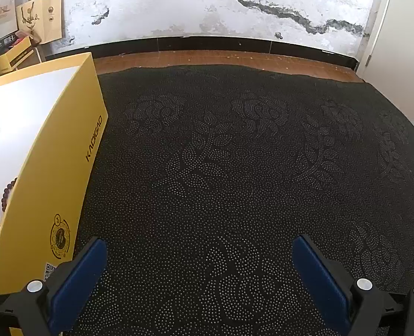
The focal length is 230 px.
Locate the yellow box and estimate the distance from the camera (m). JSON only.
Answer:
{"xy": [55, 192], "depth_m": 0.166}

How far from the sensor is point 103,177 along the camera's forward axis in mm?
252

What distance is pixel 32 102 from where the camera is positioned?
0.27 m

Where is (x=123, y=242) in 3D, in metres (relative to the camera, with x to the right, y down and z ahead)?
(-0.081, 0.073, 0.207)

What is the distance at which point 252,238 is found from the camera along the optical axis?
218 mm

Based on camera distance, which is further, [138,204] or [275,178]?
[275,178]

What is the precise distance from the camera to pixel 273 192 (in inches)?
9.95

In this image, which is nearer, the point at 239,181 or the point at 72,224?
the point at 72,224

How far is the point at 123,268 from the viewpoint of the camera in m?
0.19

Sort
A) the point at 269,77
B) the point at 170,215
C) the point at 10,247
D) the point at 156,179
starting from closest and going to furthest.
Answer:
1. the point at 10,247
2. the point at 170,215
3. the point at 156,179
4. the point at 269,77

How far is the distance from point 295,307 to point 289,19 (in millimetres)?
1701

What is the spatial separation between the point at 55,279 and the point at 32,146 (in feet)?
0.39

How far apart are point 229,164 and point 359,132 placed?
257 millimetres

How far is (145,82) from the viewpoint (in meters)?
0.38

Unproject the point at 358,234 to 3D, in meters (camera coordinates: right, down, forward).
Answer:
(0.182, 0.078, 0.222)

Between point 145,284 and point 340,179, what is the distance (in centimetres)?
26.6

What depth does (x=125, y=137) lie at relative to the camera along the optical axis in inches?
11.54

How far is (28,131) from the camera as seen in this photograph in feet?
0.95
